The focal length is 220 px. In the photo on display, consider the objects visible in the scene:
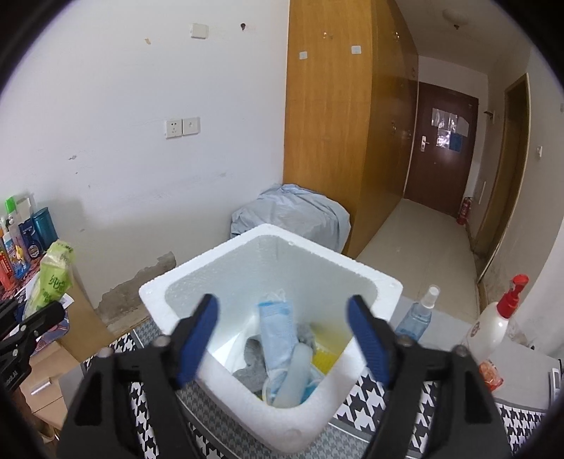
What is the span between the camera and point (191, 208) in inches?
41.45

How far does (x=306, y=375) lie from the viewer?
0.182 meters

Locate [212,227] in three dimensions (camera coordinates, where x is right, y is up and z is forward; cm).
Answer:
(-40.6, 7.4, 120.7)

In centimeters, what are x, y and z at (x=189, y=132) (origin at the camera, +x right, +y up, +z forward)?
(-44.1, 51.2, 86.8)

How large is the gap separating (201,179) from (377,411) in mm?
1134

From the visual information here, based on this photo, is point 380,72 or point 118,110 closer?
point 118,110

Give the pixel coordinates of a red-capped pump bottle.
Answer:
[494, 325]

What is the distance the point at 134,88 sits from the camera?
0.560m

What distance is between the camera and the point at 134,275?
89.4cm

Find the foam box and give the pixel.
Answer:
(367,275)

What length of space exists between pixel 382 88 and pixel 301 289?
4.713ft

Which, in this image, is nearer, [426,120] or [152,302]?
[152,302]

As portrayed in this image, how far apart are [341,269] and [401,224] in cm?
257.3

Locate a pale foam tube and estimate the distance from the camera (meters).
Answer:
(294, 374), 0.181 meters

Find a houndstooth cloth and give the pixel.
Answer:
(425,413)

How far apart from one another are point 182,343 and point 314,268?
0.173 metres

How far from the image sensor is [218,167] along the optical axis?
1086mm

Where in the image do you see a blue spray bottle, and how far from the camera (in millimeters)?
(420, 314), 232 millimeters

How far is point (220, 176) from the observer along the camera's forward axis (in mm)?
1125

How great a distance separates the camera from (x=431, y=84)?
2056 mm

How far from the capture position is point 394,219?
2.465 meters

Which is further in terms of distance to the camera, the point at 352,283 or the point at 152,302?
the point at 352,283

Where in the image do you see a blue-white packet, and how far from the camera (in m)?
(277,332), 0.220 m
